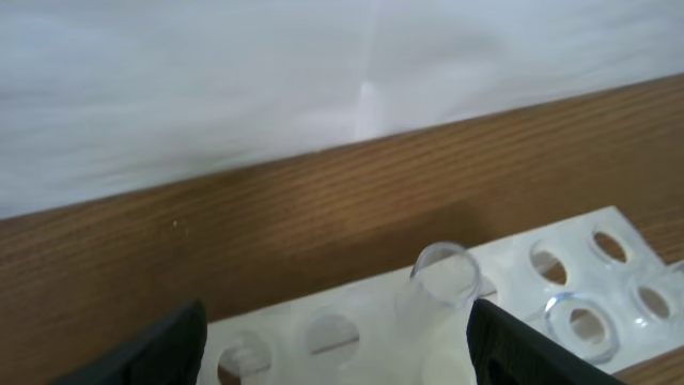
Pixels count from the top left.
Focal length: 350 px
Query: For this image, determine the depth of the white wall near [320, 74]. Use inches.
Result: About 9.2 in.
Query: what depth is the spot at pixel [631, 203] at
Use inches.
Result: 10.5 in, roughly.
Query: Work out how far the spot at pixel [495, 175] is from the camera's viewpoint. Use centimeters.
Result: It's 27.9 cm away.
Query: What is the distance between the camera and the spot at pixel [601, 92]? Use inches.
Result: Roughly 13.7 in from the viewpoint.
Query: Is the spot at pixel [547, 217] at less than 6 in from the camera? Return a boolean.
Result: false
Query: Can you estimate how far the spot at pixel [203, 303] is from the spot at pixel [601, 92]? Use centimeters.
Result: 41.2 cm or so.
